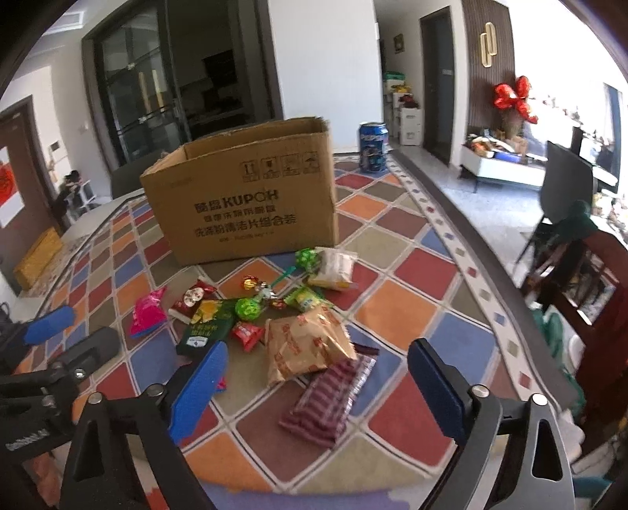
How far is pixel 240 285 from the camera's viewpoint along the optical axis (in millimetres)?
282

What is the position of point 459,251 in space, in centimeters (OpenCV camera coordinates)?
(19.1, -2.5, 28.5)

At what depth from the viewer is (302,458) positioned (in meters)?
0.137

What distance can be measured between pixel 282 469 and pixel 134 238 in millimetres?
528

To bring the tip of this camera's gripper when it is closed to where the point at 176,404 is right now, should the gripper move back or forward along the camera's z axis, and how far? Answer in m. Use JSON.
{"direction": "back", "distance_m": 0.070}

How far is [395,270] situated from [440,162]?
3.008 meters

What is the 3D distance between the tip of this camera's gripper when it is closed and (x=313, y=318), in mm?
63

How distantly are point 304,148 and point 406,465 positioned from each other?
0.285 meters

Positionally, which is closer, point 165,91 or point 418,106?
point 165,91

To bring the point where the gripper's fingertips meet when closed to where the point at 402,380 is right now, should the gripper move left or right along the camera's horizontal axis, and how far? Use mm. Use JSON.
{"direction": "right", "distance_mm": 68}

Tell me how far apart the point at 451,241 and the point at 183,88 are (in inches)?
160.14

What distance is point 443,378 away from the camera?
0.237ft

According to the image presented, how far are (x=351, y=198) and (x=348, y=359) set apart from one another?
30.8 centimetres

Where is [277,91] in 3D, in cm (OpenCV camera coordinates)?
(-23.6, -104.4, 112.3)

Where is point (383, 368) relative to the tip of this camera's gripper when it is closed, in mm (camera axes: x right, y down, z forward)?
(54, 47, 58)

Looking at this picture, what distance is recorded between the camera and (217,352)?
0.098 metres

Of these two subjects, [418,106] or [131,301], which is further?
[418,106]

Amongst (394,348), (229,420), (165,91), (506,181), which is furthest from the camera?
(506,181)

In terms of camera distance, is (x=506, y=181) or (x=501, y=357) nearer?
(x=501, y=357)

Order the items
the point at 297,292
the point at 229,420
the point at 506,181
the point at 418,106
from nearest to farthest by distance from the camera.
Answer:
the point at 229,420 → the point at 297,292 → the point at 506,181 → the point at 418,106

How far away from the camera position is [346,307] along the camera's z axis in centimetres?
24.3

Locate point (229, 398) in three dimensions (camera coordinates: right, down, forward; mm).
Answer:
(-77, 111, 180)

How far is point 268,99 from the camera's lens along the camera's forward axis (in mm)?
1245

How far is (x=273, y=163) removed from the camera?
0.739 ft

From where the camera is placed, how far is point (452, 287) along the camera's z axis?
245 mm

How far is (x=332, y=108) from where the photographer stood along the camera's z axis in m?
1.218

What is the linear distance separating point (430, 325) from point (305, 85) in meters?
1.451
